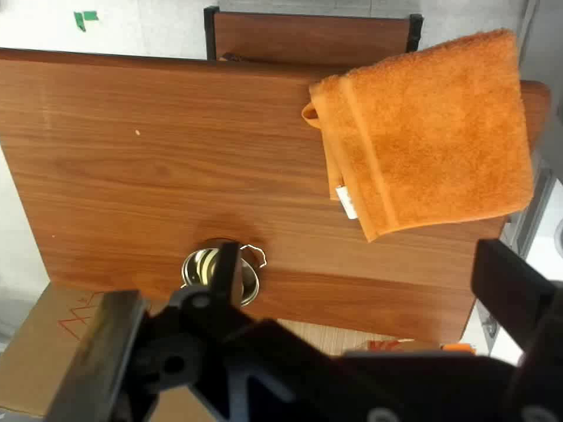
How far is the table at pixel x=141, y=176 from me, looking through this camera (centimeters)? Roughly is fine.

About 51 centimetres from the camera.

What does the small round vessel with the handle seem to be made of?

It seems to be made of shiny metal.

I want to know how far the pot at pixel x=253, y=290 is from the camera. Give it in centimeters. Roughly is fine.

I'd say 54 centimetres.

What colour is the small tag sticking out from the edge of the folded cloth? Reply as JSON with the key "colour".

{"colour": "white"}

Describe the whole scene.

A camera looks down at a brown wood-grain table with a folded orange towel at one end and a small shiny metal pot near the edge closest to the gripper. Dark gripper parts cover much of the bottom of the view, with some cardboard visible at the lower left. The back of a chair shows beyond the far side of the table, and there are bits of green tape on the pale floor.

